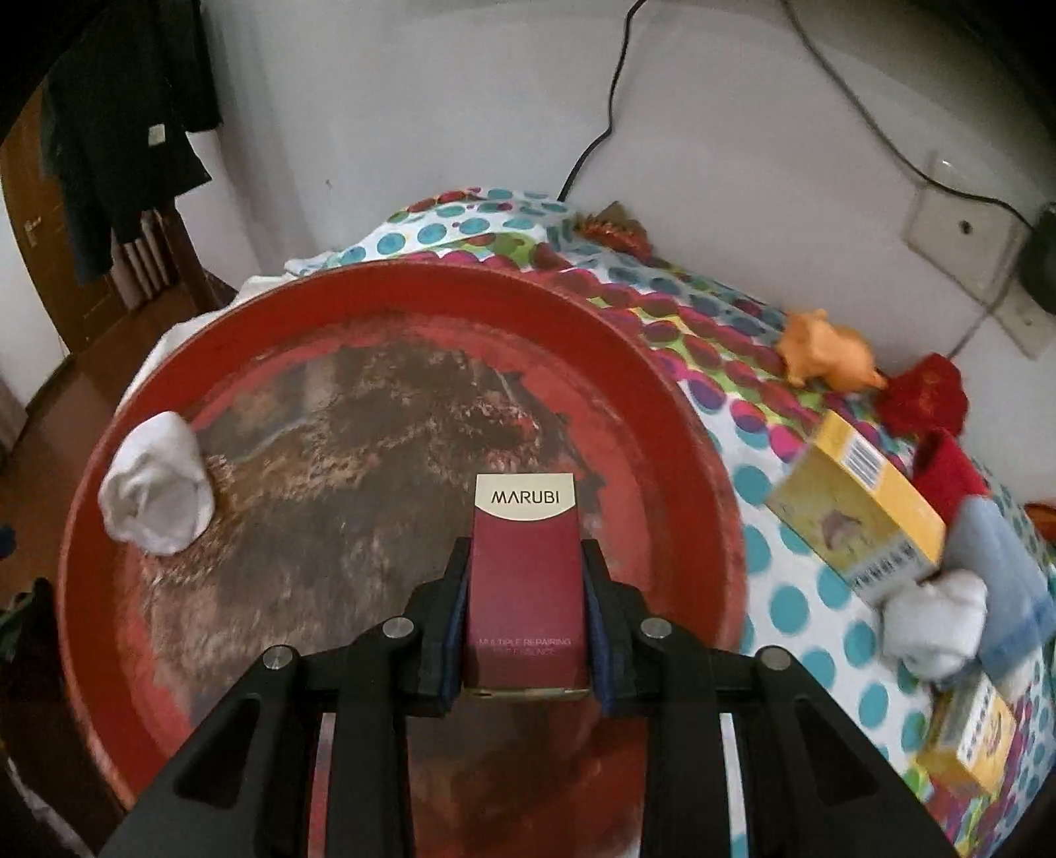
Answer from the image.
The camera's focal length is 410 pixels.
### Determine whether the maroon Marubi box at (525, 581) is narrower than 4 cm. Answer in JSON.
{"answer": true}

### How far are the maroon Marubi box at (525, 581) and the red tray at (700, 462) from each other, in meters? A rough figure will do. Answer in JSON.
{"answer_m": 0.09}

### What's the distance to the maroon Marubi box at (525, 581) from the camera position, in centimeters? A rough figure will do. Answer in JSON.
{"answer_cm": 9}

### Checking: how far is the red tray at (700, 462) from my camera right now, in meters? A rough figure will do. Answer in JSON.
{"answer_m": 0.15}

